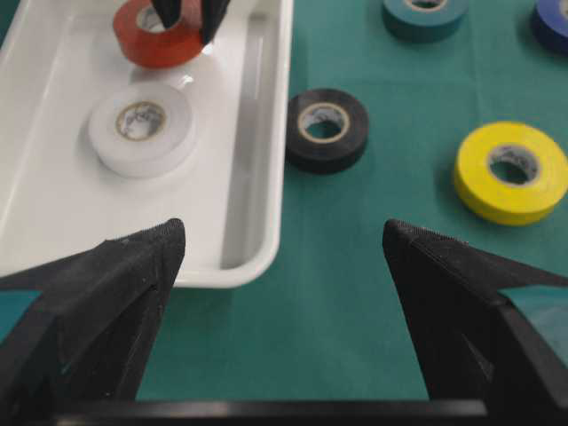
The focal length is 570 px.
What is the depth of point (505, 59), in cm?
45.7
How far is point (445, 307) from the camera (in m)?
0.121
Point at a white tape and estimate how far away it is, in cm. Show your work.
Location: (142, 129)
Edges: (97, 154), (190, 108)
Size in pixels = sqrt((190 - 97)^2 + (154 - 108)^2) = 104 px
Actual size: about 7.5 cm
Distance from the camera = focal length * actual size / size in pixels = 570 * 7.5 / 104 = 41.1 cm
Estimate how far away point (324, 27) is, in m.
0.485
